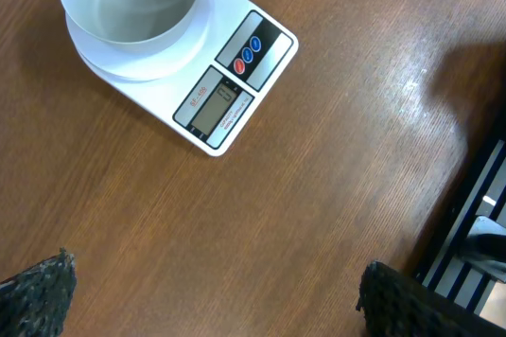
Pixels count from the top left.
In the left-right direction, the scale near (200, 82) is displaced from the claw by 0.9 in left.
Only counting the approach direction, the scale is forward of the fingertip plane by 9.5 in.
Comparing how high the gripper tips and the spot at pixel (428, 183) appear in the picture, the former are lower.
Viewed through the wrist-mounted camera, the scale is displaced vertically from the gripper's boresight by 0.5 in up.
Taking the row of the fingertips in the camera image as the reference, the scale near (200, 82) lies above it.
